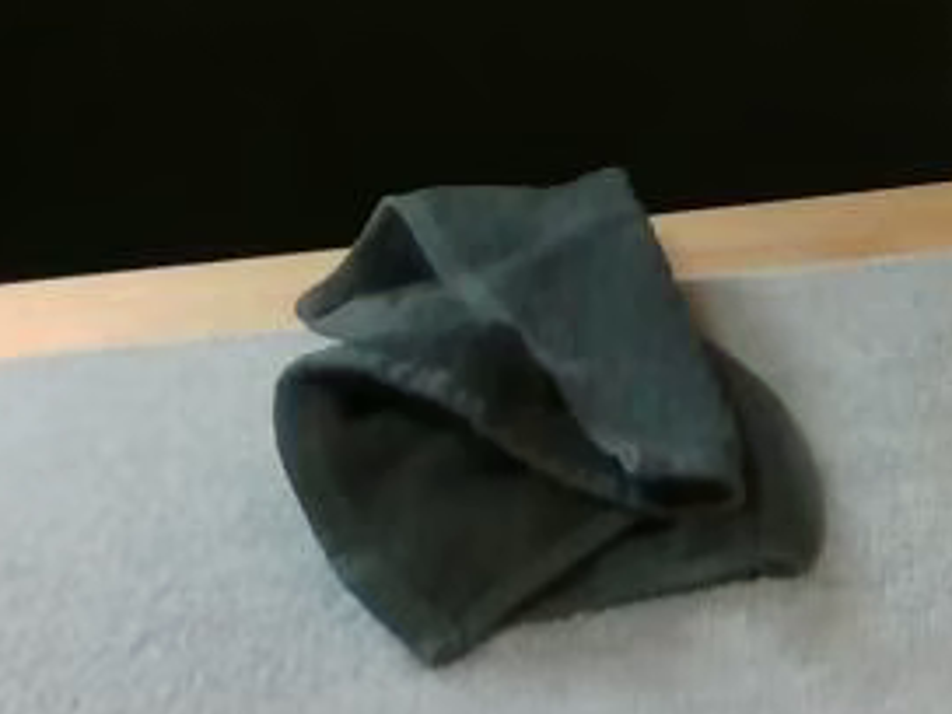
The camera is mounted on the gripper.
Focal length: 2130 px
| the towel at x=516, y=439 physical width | 5 in |
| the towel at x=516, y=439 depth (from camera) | 24 in |
